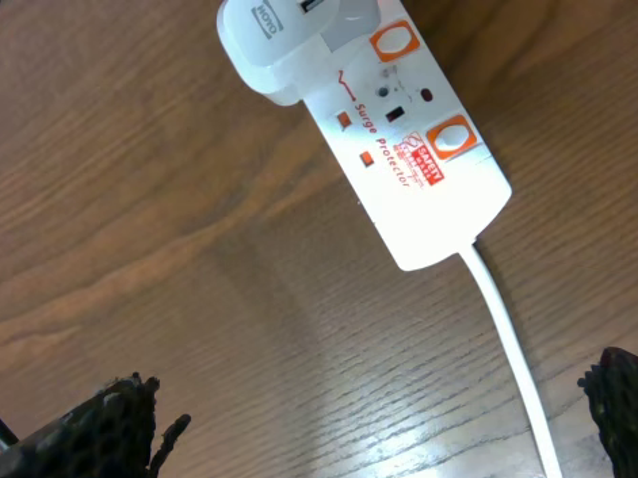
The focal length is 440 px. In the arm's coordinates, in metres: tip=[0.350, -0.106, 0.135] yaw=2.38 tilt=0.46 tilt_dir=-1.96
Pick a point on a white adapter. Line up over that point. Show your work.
White adapter: pixel (331, 53)
Where the gripper would land: (404, 307)
Error right in the picture ≈ -0.028 m
Error up in the picture ≈ 0.115 m
Picture right, in the arm's axes = (cos(yaw), sin(yaw)) = (cos(2.38), sin(2.38)) = (-0.724, 0.690)
Picture up, in the arm's axes = (-sin(yaw), cos(yaw)) = (-0.690, -0.724)
Move = error right * picture right + error up * picture up = -0.028 * (-0.724, 0.690) + 0.115 * (-0.690, -0.724) = (-0.059, -0.103) m
Target = tip + move = (0.350, -0.106) + (-0.059, -0.103) = (0.291, -0.209) m
Distance to move = sqrt((-0.059)^2 + (-0.103)^2) = 0.119 m
Lined up before moving (within 0.02 m)? 0.119 >= 0.02, so no
